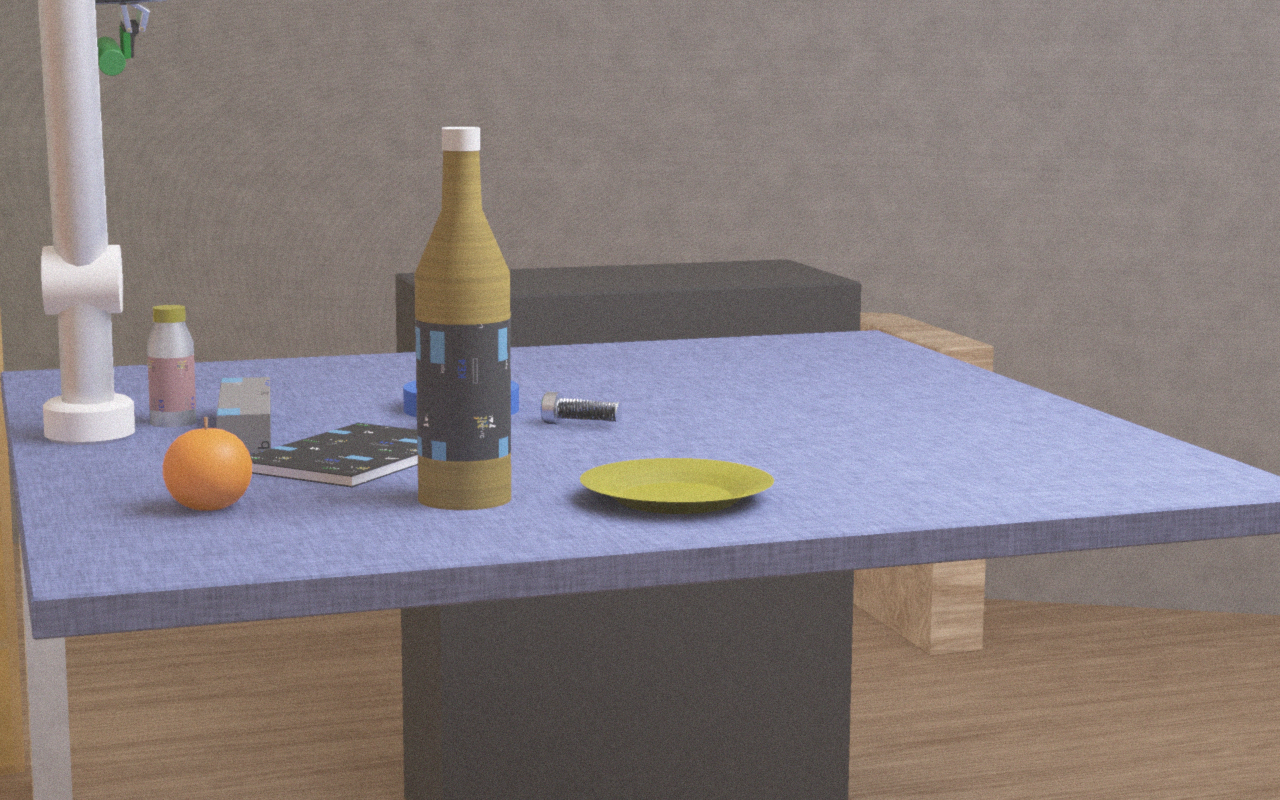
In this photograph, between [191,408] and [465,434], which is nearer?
[465,434]

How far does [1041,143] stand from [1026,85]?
5.12 inches

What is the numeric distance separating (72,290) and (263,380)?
21.9 centimetres

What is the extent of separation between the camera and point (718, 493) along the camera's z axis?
171.2 centimetres

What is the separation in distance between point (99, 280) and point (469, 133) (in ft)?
1.453

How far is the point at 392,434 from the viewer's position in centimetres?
190.6

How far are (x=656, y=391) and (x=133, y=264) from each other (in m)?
3.097

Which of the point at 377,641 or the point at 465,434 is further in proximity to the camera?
the point at 377,641

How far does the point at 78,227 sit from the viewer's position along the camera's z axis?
6.131ft

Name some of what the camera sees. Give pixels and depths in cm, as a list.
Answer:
- cylinder (110,56): 237.1 cm
- book (341,455): 181.8 cm

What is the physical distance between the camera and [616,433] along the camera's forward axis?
196.5cm

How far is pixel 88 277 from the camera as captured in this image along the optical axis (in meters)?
1.881

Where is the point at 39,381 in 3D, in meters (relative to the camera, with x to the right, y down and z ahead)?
(-0.636, -0.020, 2.213)

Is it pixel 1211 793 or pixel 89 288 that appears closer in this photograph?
pixel 89 288

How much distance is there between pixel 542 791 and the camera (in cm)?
330.0

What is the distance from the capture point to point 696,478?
175.2 centimetres

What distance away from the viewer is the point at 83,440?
6.223ft

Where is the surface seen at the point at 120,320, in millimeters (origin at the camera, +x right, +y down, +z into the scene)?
(-1252, -192, 5033)
